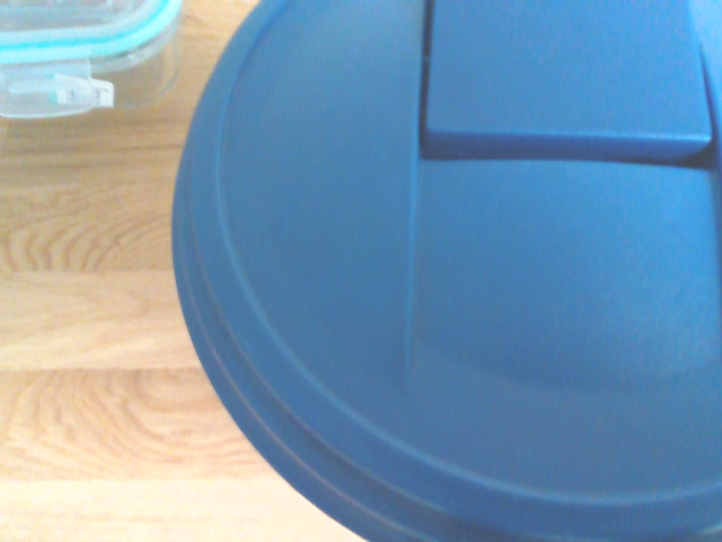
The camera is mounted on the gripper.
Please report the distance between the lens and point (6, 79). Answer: 311 millimetres
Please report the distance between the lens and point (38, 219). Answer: 353 millimetres
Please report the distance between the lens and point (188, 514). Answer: 295 millimetres
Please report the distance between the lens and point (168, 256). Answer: 345 millimetres
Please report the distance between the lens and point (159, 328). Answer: 329 millimetres
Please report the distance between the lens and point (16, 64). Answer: 309 millimetres
